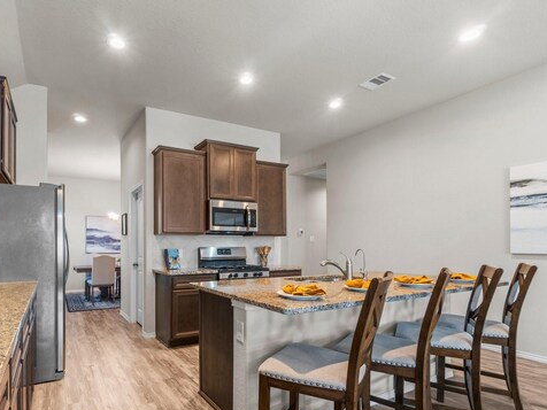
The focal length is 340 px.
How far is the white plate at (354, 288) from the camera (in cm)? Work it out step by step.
Endpoints: (343, 288), (367, 290)
True size ≈ 14.6 cm
Size in pixels = √((367 - 343)² + (290 - 288)²) = 24 px
Distance from the camera = focal length × true size / size in pixels = 340 × 14.6 / 24 = 206.8 cm
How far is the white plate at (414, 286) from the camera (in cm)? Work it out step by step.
Endpoints: (397, 285), (432, 287)
True size ≈ 23.7 cm
Size in pixels = √((432 - 397)² + (287 - 285)²) = 35 px
Distance from the camera = focal length × true size / size in pixels = 340 × 23.7 / 35 = 230.2 cm
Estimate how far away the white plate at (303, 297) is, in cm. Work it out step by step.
Endpoints: (276, 293), (322, 298)
True size ≈ 24.3 cm
Size in pixels = √((322 - 276)² + (298 - 293)²) = 46 px
Distance from the camera = focal length × true size / size in pixels = 340 × 24.3 / 46 = 179.6 cm
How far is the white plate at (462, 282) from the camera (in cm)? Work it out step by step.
Endpoints: (449, 282), (474, 283)
True size ≈ 18.3 cm
Size in pixels = √((474 - 449)² + (283 - 282)²) = 25 px
Distance from the camera = focal length × true size / size in pixels = 340 × 18.3 / 25 = 248.9 cm
